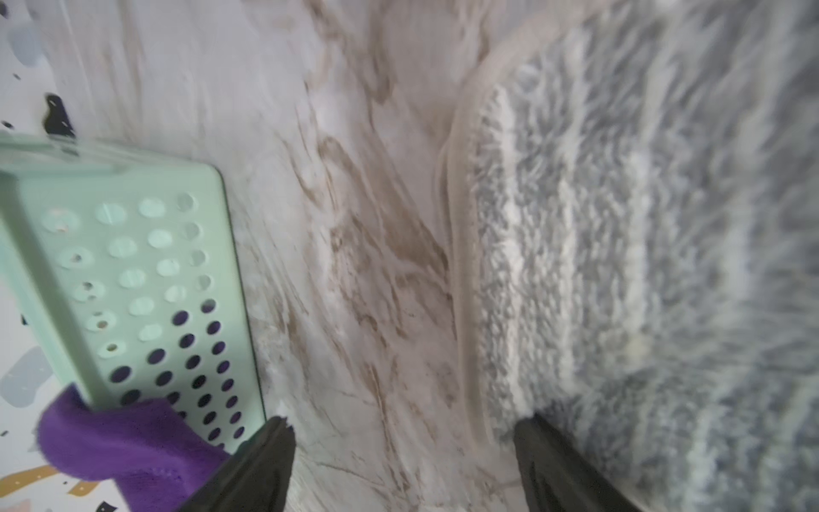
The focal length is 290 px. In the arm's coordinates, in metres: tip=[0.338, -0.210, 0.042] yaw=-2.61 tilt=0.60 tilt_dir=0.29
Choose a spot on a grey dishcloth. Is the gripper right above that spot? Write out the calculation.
Grey dishcloth: at (632, 176)
Where the gripper would land: (443, 374)
Error right in the image ≈ 0.046 m
Error up in the image ≈ 0.075 m
Image right, in the arm's axes = (cos(yaw), sin(yaw)) = (cos(-2.61), sin(-2.61)) = (-0.862, -0.507)
Image up, in the arm's axes = (-sin(yaw), cos(yaw)) = (0.507, -0.862)
Move = error right × image right + error up × image up = 0.046 × (-0.862, -0.507) + 0.075 × (0.507, -0.862) = (-0.002, -0.088) m
Target = tip + move = (0.338, -0.210) + (-0.002, -0.088) = (0.336, -0.298) m
Length of the move = √((-0.002)² + (-0.088)²) = 0.088 m
Lined up (within 0.02 m)? 0.088 ≥ 0.02, so no
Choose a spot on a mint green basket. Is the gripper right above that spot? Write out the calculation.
Mint green basket: at (117, 254)
Where the gripper would land: (443, 374)
Error right in the image ≈ -0.129 m
Error up in the image ≈ 0.042 m
Image right, in the arm's axes = (cos(yaw), sin(yaw)) = (cos(-2.61), sin(-2.61)) = (-0.862, -0.507)
Image up, in the arm's axes = (-sin(yaw), cos(yaw)) = (0.507, -0.862)
Move = error right × image right + error up × image up = -0.129 × (-0.862, -0.507) + 0.042 × (0.507, -0.862) = (0.132, 0.029) m
Target = tip + move = (0.338, -0.210) + (0.132, 0.029) = (0.470, -0.181) m
Length of the move = √(0.132² + 0.029²) = 0.135 m
Lined up (within 0.02 m)? 0.135 ≥ 0.02, so no
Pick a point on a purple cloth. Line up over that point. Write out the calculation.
Purple cloth: at (135, 445)
Where the gripper would land: (443, 374)
Error right in the image ≈ -0.108 m
Error up in the image ≈ -0.029 m
Image right, in the arm's axes = (cos(yaw), sin(yaw)) = (cos(-2.61), sin(-2.61)) = (-0.862, -0.507)
Image up, in the arm's axes = (-sin(yaw), cos(yaw)) = (0.507, -0.862)
Move = error right × image right + error up × image up = -0.108 × (-0.862, -0.507) + (-0.029) × (0.507, -0.862) = (0.078, 0.080) m
Target = tip + move = (0.338, -0.210) + (0.078, 0.080) = (0.416, -0.130) m
Length of the move = √(0.078² + 0.080²) = 0.112 m
Lined up before the move (within 0.02 m)? 0.112 ≥ 0.02, so no
